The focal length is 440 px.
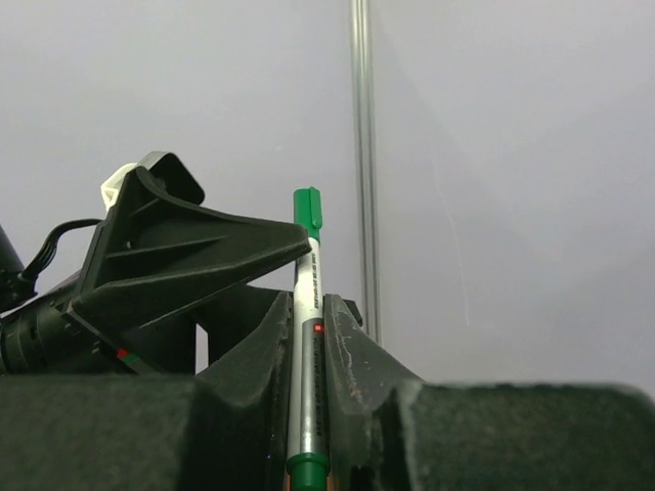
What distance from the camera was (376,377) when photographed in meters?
0.080

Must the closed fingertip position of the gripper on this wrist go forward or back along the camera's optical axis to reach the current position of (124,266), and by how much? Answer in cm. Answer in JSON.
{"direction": "forward", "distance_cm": 2.2}

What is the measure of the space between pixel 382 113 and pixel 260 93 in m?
0.261

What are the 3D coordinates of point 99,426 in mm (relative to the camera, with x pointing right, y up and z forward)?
(-16, -13, 31)

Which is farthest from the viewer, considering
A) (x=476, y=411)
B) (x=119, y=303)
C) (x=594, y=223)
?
(x=594, y=223)

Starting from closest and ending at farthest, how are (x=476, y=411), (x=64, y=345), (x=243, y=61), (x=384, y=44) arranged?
(x=476, y=411)
(x=64, y=345)
(x=243, y=61)
(x=384, y=44)

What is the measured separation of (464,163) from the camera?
2.625 feet

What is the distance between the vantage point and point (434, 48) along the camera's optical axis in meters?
0.810

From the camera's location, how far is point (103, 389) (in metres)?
0.033

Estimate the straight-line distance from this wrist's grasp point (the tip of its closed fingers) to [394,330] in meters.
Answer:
0.860

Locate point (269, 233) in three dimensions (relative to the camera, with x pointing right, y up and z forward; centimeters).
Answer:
(-2.2, 0.4, 16.6)

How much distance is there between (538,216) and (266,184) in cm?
46.9

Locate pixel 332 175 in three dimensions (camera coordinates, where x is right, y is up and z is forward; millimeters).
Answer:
(9, 143, 907)

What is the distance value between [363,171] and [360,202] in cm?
6.5

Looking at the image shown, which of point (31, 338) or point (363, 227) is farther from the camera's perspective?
point (363, 227)

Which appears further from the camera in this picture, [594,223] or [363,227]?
[363,227]

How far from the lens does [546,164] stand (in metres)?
0.697

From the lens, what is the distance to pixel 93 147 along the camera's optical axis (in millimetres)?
657

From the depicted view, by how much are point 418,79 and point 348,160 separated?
0.674 feet

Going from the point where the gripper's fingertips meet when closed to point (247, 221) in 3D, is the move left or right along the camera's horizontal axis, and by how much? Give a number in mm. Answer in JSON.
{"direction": "left", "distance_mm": 27}

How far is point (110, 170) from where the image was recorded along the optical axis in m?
0.669

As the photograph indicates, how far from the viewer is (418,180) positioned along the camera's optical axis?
0.877 metres

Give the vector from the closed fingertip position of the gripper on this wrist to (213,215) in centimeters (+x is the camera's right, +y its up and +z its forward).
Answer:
(-4.3, 3.3, 3.7)

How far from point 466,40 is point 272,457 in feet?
2.718

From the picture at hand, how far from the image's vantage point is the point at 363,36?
903mm

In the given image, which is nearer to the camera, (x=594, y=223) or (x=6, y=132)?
(x=6, y=132)

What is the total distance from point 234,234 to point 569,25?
687mm
